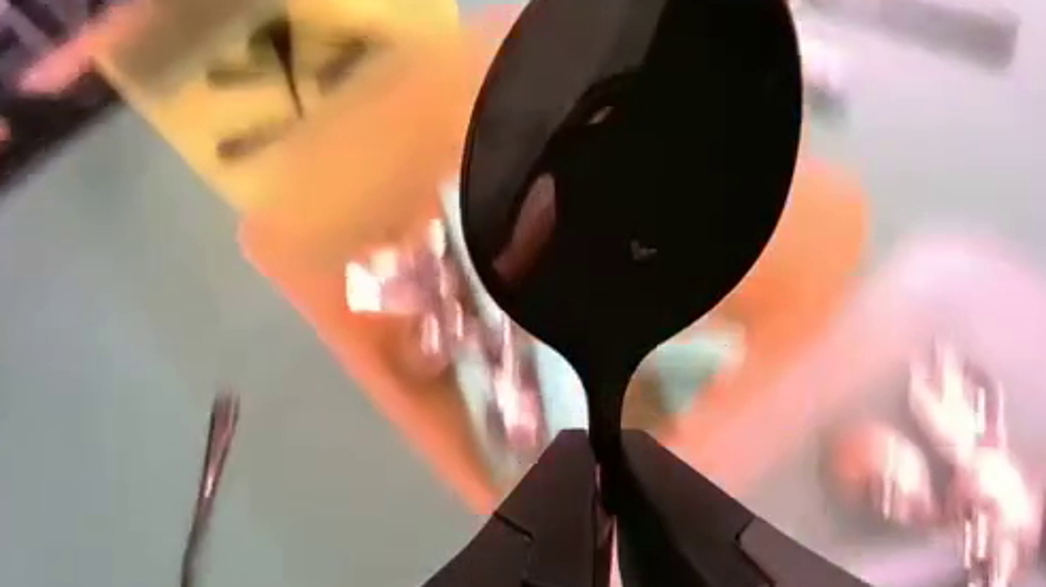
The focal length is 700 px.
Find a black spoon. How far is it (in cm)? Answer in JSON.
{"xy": [632, 143], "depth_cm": 9.2}
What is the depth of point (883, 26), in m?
0.38
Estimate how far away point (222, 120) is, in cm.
51.1
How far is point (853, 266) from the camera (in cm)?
31.9
